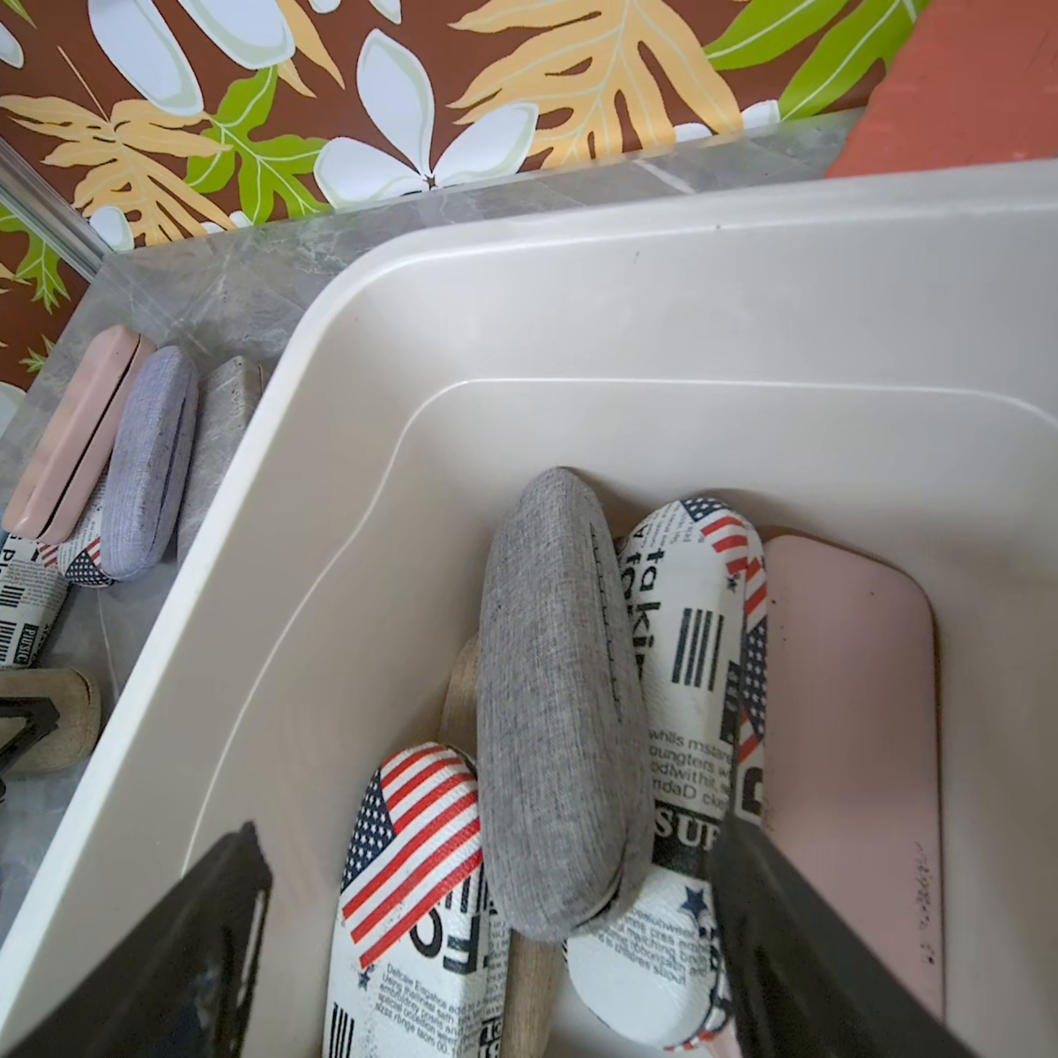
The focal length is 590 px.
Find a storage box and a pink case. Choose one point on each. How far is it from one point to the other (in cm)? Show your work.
Storage box: at (979, 372), depth ~ 14.9 cm
Pink case: at (69, 446), depth ~ 42.1 cm
Difference in the image plane ~ 41.2 cm
Depth difference = 42.1 - 14.9 = 27.2 cm
Total distance = sqrt(difference in the image plane**2 + depth difference**2) = sqrt(41.2**2 + 27.2**2) = 49.4 cm
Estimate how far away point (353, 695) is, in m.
0.217
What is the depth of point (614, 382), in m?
0.200
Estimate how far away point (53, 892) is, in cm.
14.1
